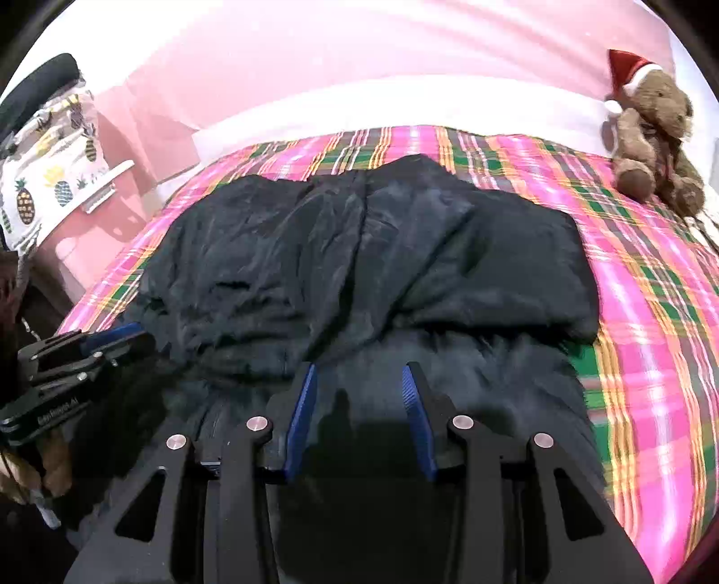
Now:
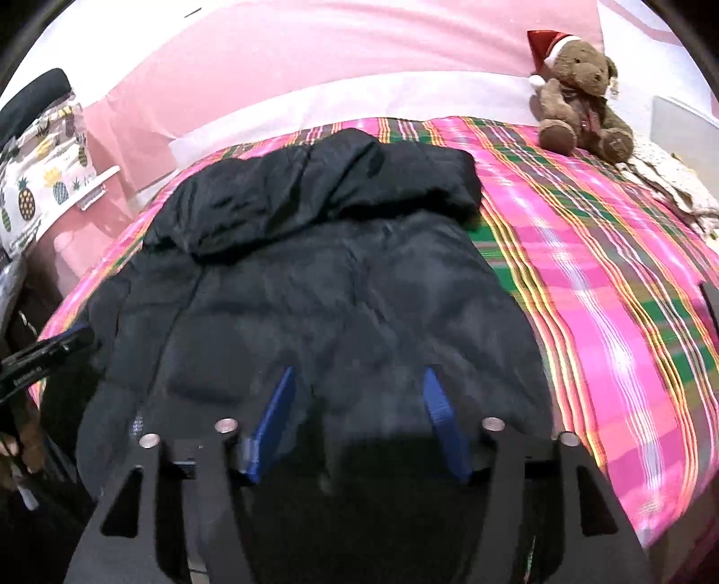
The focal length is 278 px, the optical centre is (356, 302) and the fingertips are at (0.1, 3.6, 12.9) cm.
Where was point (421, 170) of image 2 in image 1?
[537, 272]
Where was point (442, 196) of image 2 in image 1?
[563, 326]
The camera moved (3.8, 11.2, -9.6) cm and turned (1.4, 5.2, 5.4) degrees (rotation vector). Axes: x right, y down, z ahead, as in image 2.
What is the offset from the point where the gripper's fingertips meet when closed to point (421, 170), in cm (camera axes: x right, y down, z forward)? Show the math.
Same point in image 1: (537, 272)
Lens distortion: too large to triangulate
Depth by eye ~ 27.1 cm
Right of the camera ~ 7.0 cm
Down from the camera ~ -14.3 cm
Offset = (right, down, depth) - fingertips = (7.0, -14.3, 27.1) - (0.1, 3.6, 12.9) = (6.9, -17.9, 14.2) cm
If I closed now, would that point be between the fingertips? no
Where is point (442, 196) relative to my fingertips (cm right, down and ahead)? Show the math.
Same point in image 1: (563, 326)
Lens distortion: too large to triangulate
Depth by eye ~ 26.0 cm
Right of the camera ~ 8.8 cm
Down from the camera ~ -10.8 cm
Offset = (right, down, depth) - fingertips = (8.8, -10.8, 26.0) - (0.1, 3.6, 12.9) = (8.7, -14.4, 13.1) cm
If I closed now, would that point be between the fingertips? no
